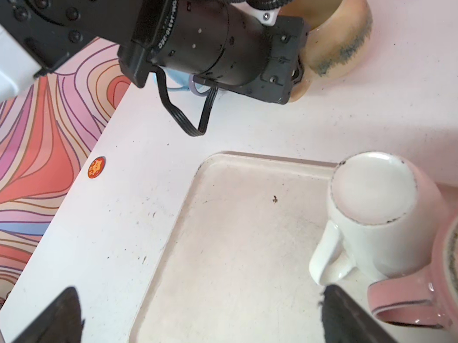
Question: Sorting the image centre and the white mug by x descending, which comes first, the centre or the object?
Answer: the object

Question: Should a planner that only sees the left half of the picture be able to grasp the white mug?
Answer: no

